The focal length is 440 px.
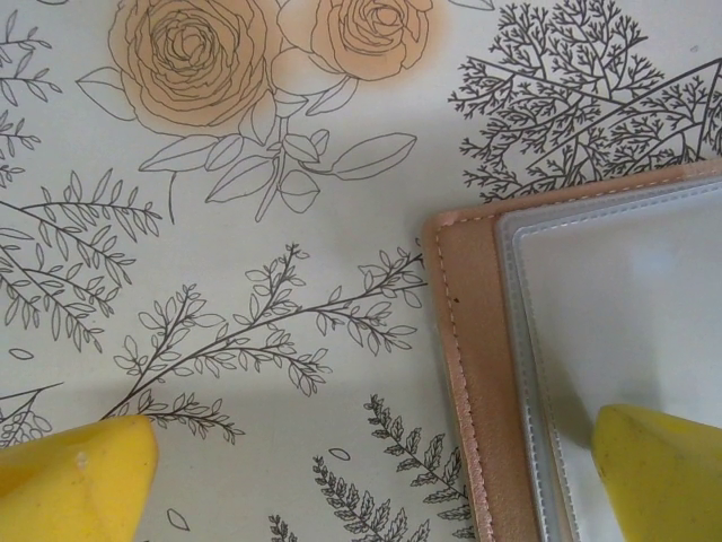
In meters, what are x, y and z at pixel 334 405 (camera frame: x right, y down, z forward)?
(-0.007, 0.032, 0.104)

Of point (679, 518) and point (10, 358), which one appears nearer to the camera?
point (679, 518)

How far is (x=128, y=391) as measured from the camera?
10.4 centimetres

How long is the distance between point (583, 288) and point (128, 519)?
10.4 centimetres

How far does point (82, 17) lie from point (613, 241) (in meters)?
0.130

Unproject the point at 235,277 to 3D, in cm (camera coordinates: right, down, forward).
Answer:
(-3.0, 0.1, 10.3)

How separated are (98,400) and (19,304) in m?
0.030

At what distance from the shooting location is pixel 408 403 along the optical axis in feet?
0.339

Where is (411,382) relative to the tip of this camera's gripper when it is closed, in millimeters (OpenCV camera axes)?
(9, -8, 9)

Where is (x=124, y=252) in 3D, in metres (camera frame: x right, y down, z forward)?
(-0.057, -0.005, 0.103)

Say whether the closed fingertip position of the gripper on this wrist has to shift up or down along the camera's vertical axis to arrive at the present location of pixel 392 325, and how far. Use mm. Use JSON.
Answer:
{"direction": "up", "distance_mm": 22}

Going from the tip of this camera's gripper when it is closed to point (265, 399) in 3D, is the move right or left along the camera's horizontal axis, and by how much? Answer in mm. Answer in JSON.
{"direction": "left", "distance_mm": 25}

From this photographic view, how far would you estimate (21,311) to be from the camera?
0.104 metres

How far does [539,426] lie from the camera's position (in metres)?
0.095

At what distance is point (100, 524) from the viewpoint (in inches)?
3.06

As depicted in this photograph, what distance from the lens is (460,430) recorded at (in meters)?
0.100

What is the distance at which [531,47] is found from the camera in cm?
10.0

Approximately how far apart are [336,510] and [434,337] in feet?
0.158

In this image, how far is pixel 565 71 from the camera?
10.0 cm

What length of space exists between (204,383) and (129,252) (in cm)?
3.6

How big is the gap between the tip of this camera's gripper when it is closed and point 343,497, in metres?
0.023

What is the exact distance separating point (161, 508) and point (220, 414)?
2.8 centimetres

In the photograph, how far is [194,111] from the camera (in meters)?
0.102

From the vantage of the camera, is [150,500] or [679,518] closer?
[679,518]
